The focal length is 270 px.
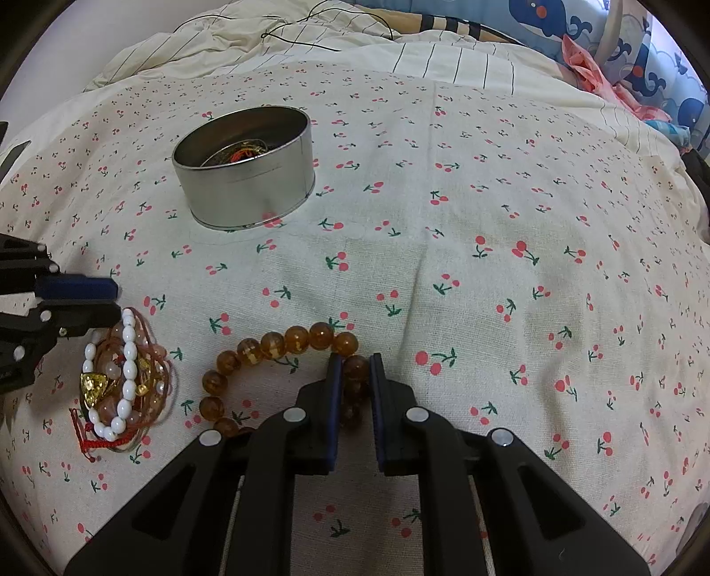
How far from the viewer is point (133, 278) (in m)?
0.130

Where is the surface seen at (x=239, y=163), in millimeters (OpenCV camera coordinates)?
(-62, -71, 123)

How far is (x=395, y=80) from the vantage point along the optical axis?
29.8 cm

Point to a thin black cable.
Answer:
(275,29)

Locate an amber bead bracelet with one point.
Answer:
[275, 346]

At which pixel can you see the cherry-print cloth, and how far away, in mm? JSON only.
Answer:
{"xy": [488, 221], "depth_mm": 153}

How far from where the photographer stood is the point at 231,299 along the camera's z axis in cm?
12.4

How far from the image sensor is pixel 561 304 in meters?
0.121

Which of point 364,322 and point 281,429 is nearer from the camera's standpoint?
point 281,429

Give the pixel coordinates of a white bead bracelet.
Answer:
(126, 367)

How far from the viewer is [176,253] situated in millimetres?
141

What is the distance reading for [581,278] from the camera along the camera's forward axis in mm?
122

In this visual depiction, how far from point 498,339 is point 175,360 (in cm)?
15.6

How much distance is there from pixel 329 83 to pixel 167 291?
33.4 centimetres

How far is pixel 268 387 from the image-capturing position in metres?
0.108

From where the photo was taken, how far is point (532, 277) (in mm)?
133

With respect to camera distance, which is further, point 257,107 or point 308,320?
point 257,107

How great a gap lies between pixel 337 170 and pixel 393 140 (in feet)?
0.191

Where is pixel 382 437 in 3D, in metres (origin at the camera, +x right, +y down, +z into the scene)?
(0.008, 0.041, 0.072)

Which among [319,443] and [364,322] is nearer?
[319,443]

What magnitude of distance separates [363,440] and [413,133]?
23.7cm

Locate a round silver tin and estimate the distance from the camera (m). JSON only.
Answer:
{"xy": [244, 170], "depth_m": 0.128}
